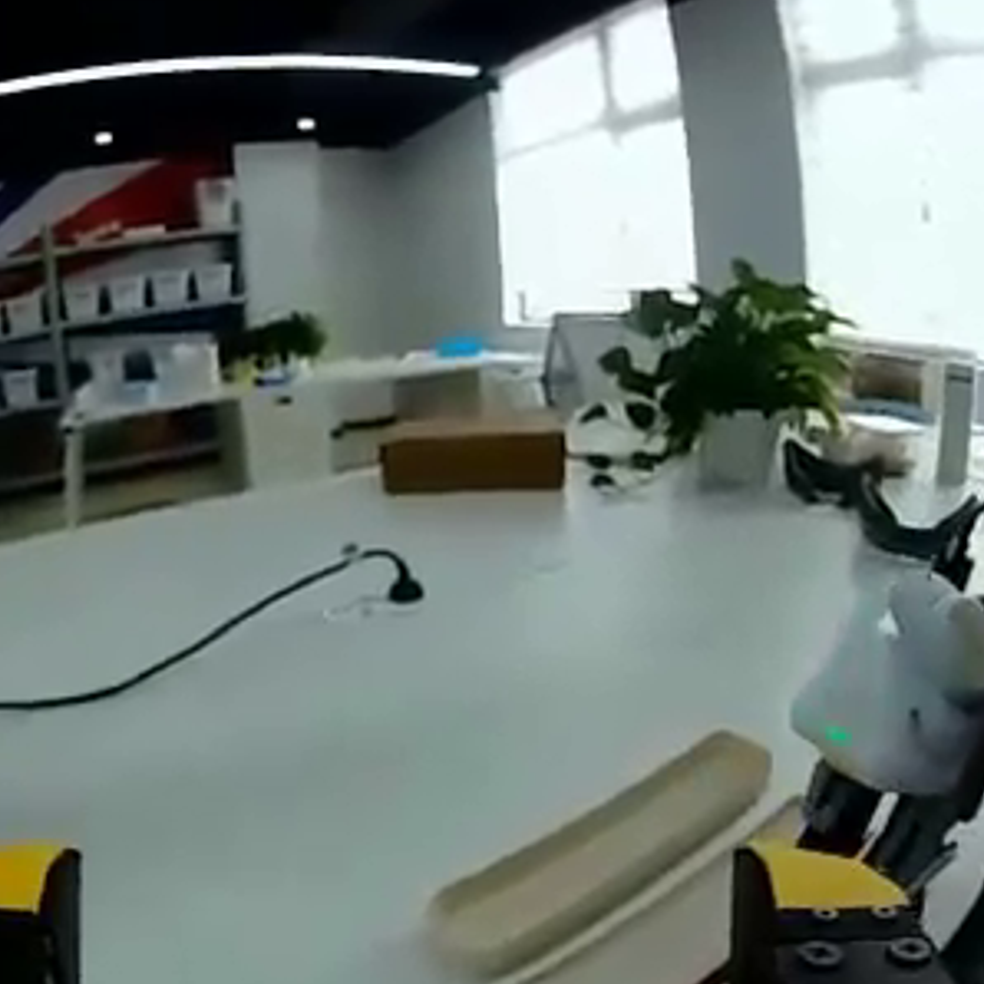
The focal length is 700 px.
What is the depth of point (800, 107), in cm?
228.7
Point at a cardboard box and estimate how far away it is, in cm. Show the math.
Location: (437, 454)
Opposite edges: (381, 456), (562, 451)
Apparent size = √((562 - 381)² + (456 - 451)²) = 181 px
Actual size ≈ 29.4 cm
Distance = focal length · actual size / apparent size = 700 · 29.4 / 181 = 113.7 cm
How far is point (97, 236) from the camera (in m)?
4.922
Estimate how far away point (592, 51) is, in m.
3.380
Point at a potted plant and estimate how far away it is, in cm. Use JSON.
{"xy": [744, 361], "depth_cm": 99.7}
